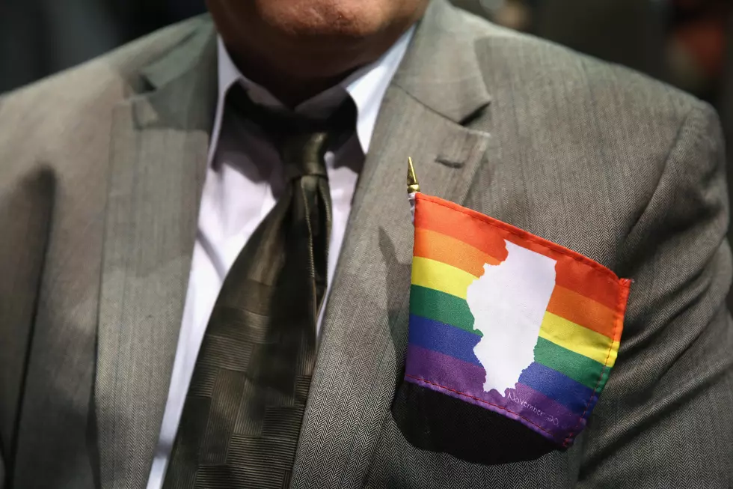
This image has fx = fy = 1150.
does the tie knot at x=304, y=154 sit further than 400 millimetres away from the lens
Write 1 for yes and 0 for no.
1
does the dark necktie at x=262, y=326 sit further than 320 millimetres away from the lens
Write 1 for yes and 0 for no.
1
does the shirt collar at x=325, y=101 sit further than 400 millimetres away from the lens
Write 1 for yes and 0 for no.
1
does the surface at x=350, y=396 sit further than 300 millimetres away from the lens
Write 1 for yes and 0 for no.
1
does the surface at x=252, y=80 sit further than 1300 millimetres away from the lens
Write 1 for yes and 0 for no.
0
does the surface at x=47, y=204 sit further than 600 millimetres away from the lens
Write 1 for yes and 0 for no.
1
